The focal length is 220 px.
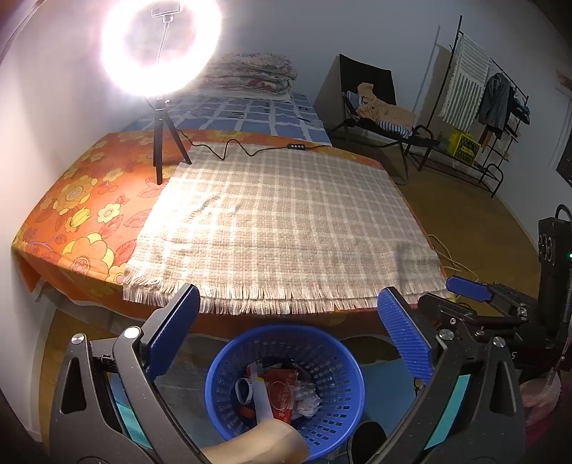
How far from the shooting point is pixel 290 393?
378 mm

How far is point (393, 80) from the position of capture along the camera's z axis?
1.590 meters

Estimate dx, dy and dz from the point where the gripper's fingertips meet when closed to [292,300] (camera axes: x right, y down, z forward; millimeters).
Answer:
(10, 81, 198)

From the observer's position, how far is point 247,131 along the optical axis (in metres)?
0.827

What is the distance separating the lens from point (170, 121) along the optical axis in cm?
43.2

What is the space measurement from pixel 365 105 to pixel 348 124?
291 millimetres

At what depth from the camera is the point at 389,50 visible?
138.2 cm

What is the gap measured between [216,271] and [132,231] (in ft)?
0.670

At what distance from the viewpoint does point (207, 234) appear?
0.383m

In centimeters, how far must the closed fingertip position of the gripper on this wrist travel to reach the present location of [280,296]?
21.0

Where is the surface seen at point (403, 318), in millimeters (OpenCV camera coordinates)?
(55, 43, 86)

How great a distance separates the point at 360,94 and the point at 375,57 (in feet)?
1.877

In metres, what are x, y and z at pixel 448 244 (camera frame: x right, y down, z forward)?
(0.940, 0.110, 1.020)

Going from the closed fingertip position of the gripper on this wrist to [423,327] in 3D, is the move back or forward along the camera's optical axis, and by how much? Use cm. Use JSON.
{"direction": "back", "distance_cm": 5.5}

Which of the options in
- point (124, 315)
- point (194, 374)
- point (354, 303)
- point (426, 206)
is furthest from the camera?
point (426, 206)

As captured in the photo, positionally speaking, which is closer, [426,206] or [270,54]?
[270,54]

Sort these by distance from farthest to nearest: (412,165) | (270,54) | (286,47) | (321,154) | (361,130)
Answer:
(361,130) → (412,165) → (286,47) → (270,54) → (321,154)

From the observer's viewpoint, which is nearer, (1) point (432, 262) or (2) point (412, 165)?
(1) point (432, 262)

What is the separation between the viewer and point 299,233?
426 millimetres

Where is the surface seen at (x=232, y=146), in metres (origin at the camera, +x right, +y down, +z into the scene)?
(-0.168, -0.245, 0.638)

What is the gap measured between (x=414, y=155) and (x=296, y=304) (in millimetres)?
2190

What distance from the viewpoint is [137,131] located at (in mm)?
693

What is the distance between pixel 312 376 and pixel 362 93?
179.7 cm

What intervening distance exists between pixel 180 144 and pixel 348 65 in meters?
1.709

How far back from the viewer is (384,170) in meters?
0.732

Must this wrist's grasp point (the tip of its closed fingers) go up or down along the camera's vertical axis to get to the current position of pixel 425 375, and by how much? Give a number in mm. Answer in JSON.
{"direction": "down", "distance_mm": 25}

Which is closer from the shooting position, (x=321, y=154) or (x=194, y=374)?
(x=194, y=374)
